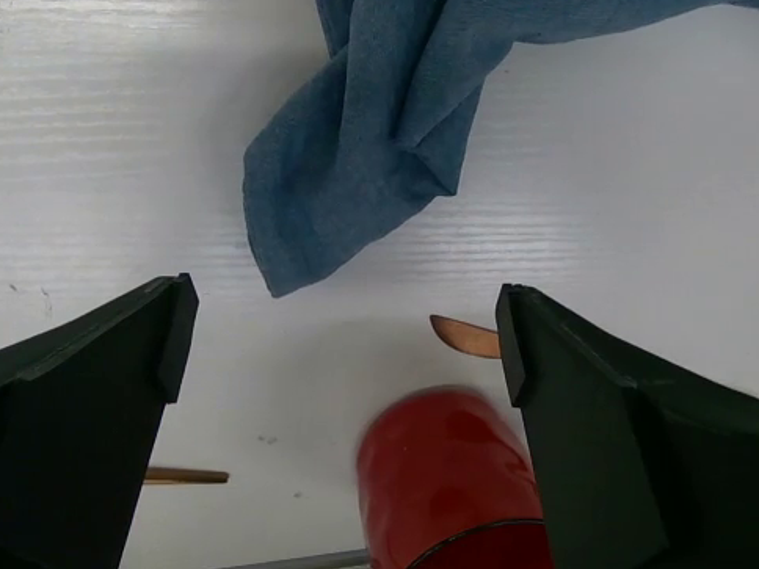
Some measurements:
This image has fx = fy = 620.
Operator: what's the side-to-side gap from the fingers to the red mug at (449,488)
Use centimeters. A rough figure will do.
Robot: Just about 4cm to the right.
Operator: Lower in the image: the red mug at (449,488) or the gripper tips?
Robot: The red mug at (449,488) is lower in the image.
